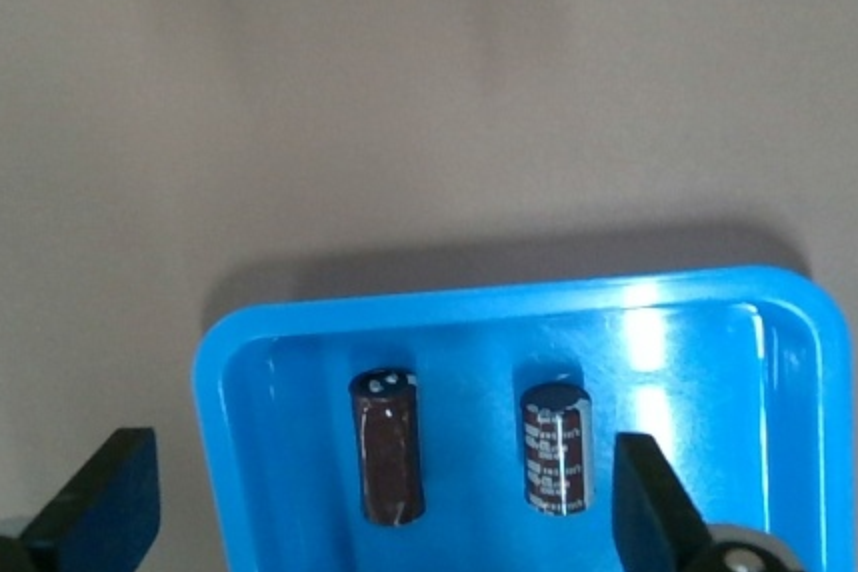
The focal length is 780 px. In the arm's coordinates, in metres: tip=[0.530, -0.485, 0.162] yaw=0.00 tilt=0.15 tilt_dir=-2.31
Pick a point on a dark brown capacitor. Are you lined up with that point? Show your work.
Dark brown capacitor: pixel (385, 397)
Going straight down, the gripper lands at: (450, 246)
Error right in the picture ≈ -0.026 m
Error up in the picture ≈ -0.058 m
Picture right, in the arm's axes = (cos(yaw), sin(yaw)) = (cos(0.00), sin(0.00)) = (1.000, 0.000)
Picture up, in the arm's axes = (-sin(yaw), cos(yaw)) = (0.000, 1.000)
Move = error right · picture right + error up · picture up = -0.026 · (1.000, 0.000) + (-0.058) · (0.000, 1.000) = (-0.026, -0.058) m
Target = tip + move = (0.530, -0.485) + (-0.026, -0.058) = (0.504, -0.543) m
Length of the move = √((-0.026)² + (-0.058)²) = 0.064 m
Lined up (within 0.02 m)? 0.064 ≥ 0.02, so no
